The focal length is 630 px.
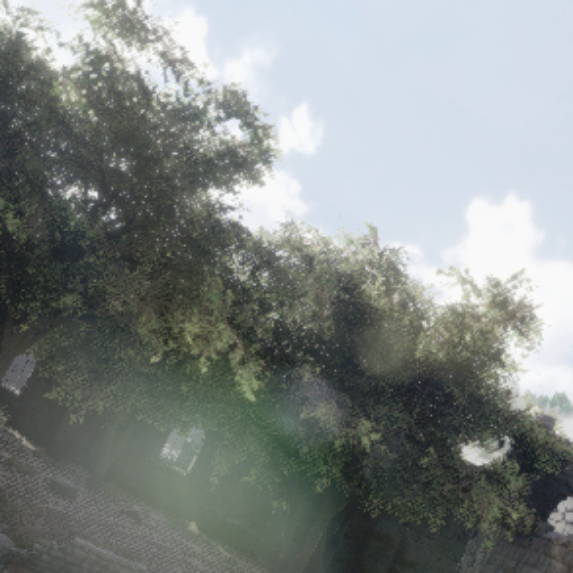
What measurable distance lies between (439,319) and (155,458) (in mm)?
17570

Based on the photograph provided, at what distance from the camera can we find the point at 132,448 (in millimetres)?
28750

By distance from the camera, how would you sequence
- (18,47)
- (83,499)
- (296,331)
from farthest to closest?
(83,499), (296,331), (18,47)

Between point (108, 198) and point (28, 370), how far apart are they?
2524 cm

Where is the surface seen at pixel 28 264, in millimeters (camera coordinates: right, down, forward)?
(-5908, -334, 15552)

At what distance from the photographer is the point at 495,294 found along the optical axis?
14.2 meters

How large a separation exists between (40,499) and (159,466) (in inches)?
458

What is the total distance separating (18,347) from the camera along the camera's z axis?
16.1m

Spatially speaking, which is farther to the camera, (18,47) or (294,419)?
(294,419)

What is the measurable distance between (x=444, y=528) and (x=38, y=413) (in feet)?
64.8

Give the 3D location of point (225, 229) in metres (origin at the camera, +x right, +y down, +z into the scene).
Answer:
(-1.28, -1.15, 14.70)

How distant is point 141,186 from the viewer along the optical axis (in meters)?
14.8

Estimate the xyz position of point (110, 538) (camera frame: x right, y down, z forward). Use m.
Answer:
(-4.77, 7.02, 16.94)

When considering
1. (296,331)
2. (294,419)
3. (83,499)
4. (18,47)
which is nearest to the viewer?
(18,47)

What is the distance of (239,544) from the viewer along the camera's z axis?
91.3 ft

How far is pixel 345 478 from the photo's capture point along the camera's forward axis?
18152 millimetres

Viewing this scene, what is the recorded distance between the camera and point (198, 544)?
2271cm

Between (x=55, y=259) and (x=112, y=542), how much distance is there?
7576 millimetres

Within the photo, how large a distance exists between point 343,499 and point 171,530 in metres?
8.43

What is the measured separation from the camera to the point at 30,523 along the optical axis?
609 inches

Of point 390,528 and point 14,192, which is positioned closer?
point 14,192

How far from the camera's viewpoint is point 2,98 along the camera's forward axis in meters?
15.3
